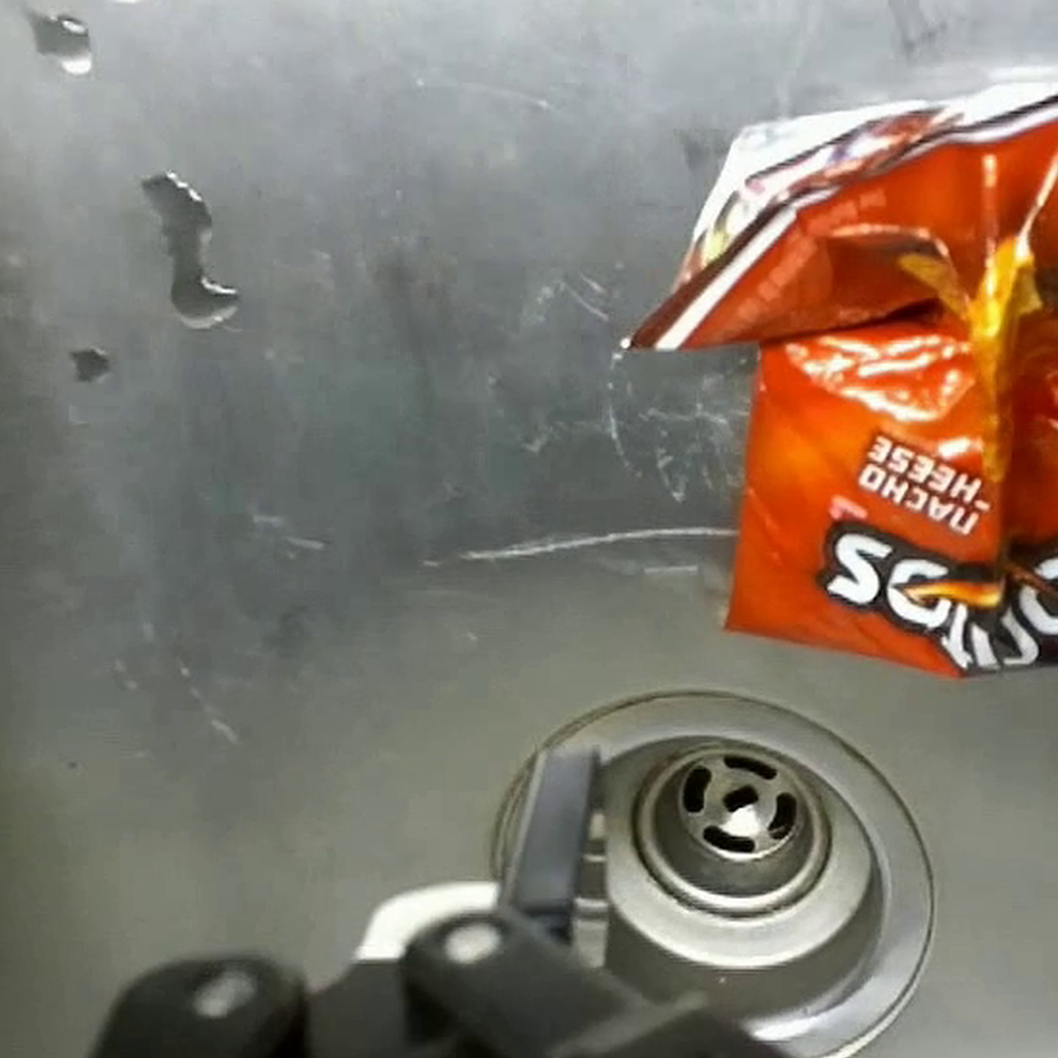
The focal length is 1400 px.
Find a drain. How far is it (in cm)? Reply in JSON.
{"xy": [758, 889], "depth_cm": 39.3}
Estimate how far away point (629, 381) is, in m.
0.311
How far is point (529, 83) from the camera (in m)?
0.288
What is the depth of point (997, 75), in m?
0.275
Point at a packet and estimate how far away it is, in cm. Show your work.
Pixel: (1033, 481)
Edge pixels: (1020, 85), (1041, 662)
Span in the image = √((1041 − 1020)² + (662 − 85)²) = 577 px
Actual span ≈ 10.4 cm
Distance from the camera = focal length × actual span / span in the image = 1400 × 10.4 / 577 = 25.2 cm
